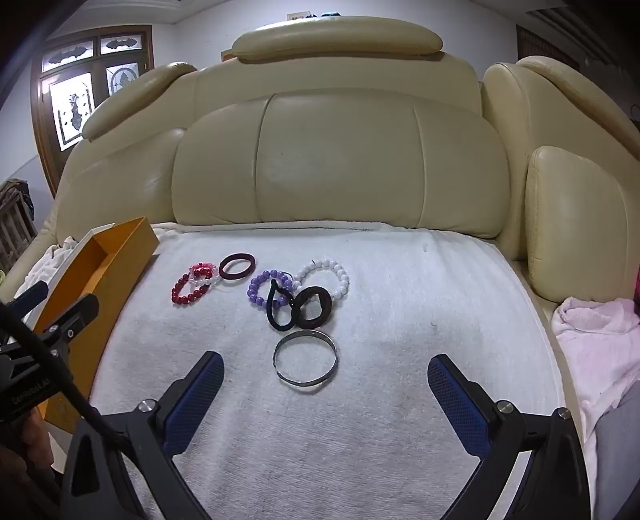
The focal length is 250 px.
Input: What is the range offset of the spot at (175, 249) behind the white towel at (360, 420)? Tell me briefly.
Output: 20.2 cm.
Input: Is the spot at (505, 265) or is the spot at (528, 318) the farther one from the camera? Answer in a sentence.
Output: The spot at (505, 265) is more distant.
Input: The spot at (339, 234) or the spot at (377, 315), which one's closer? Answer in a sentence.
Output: The nearer one is the spot at (377, 315).
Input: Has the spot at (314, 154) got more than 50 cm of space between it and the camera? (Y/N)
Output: N.
